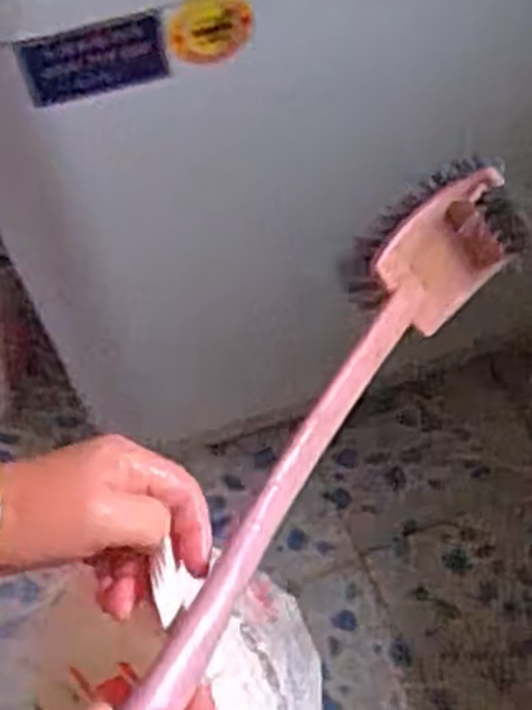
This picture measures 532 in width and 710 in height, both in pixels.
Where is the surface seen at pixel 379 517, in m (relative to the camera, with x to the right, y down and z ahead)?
(0.161, 0.232, 1.406)

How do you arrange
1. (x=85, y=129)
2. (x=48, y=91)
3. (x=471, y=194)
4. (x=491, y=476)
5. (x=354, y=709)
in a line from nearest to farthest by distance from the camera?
(x=471, y=194) < (x=48, y=91) < (x=85, y=129) < (x=354, y=709) < (x=491, y=476)

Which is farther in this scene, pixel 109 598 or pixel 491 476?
pixel 491 476

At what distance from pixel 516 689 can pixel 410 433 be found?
1.260 feet

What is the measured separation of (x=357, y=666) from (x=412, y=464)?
0.986ft

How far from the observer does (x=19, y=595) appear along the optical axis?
1.369m

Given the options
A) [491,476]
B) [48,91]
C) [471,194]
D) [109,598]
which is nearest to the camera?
[109,598]

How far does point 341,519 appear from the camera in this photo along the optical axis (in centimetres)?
140.8

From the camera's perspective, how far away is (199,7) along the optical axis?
2.299 ft

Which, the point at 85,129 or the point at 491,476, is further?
the point at 491,476

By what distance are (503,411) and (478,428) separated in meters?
0.042

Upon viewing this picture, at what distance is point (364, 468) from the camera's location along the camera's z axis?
56.67 inches

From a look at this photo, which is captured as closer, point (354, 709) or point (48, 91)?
point (48, 91)

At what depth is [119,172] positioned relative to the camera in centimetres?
113.9

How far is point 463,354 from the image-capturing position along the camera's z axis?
4.648ft

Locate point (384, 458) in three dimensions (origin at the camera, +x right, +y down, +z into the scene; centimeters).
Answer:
(17.1, 15.1, 144.3)

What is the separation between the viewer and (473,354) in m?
1.412

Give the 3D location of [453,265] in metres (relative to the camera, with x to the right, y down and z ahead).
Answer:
(0.101, -0.048, 0.546)

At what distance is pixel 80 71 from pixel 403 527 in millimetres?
870

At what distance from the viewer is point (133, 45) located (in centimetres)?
70.9

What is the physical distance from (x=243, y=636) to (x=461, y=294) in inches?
8.86

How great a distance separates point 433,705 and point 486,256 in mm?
921

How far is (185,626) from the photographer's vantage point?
17.06 inches
